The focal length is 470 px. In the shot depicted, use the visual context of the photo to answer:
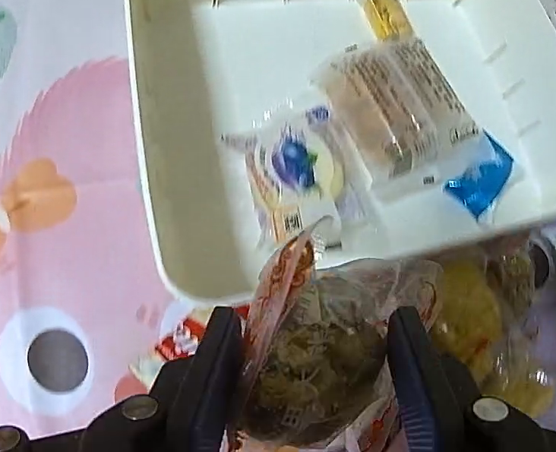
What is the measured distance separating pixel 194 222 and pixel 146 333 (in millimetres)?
77

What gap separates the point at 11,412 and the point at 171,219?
0.17 m

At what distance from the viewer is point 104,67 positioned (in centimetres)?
31.7

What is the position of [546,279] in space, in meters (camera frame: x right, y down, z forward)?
(0.221, 0.047, 0.341)

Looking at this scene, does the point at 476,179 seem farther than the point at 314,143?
Yes

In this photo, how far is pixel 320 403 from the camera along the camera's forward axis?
106mm

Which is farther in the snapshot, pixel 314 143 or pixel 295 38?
pixel 295 38

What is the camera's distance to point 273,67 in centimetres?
34.0

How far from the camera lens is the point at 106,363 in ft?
0.88

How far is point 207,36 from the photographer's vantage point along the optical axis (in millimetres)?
336

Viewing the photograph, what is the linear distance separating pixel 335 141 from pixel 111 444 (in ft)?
0.83

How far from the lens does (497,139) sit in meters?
0.36

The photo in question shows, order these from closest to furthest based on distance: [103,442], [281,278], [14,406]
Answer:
1. [103,442]
2. [281,278]
3. [14,406]

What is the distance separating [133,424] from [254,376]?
36 mm

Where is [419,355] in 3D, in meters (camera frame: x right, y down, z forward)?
(0.030, 0.028, 0.094)

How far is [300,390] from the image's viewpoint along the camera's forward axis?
106 millimetres

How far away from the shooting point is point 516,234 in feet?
1.01

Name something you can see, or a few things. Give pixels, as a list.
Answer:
- white bin (152, 115)
